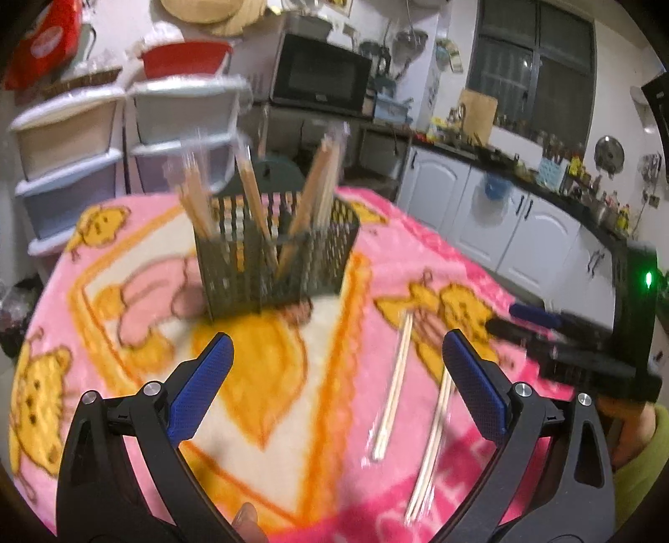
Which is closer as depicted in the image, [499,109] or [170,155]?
[170,155]

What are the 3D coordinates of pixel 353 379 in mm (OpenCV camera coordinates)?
(20, 112, 239)

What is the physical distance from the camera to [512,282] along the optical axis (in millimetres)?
1445

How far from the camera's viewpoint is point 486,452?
17.0cm

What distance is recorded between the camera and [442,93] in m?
1.68

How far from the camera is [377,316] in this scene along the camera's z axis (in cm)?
32.0

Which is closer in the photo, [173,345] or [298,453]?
[298,453]

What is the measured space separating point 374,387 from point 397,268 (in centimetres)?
21.4

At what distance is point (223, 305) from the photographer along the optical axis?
0.26 metres

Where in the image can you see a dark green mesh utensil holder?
(275, 258)

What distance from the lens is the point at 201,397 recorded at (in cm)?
7.6

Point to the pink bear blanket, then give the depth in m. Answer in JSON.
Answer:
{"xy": [126, 271], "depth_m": 0.289}

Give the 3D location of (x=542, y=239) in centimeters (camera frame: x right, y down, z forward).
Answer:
(128.7, -16.8, 120.7)

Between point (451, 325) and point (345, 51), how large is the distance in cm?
94.1

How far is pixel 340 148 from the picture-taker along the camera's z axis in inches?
7.95

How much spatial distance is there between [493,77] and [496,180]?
49.94 inches

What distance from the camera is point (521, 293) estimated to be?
1.42 m

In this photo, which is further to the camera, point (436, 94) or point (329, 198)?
point (436, 94)

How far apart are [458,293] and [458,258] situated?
12.8 cm
